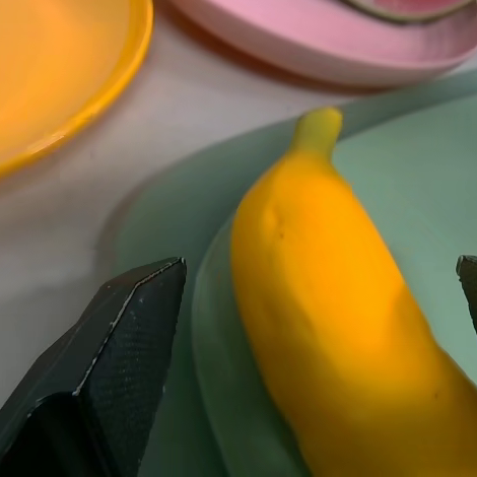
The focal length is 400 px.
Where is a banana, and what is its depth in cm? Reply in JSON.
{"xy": [352, 324], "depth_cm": 8.2}
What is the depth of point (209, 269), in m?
0.113
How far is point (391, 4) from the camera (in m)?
0.212
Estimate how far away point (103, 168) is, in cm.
13.1
